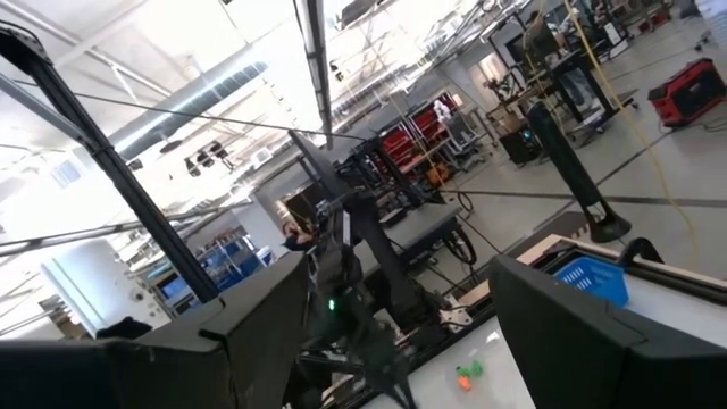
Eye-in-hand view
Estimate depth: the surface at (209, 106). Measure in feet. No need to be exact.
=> around 11 ft
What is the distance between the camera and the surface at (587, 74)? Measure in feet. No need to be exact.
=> around 12 ft
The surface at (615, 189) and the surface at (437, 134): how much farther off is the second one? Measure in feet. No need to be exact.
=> around 6 ft
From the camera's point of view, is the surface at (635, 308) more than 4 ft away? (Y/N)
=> N
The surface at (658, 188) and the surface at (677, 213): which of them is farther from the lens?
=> the surface at (658, 188)
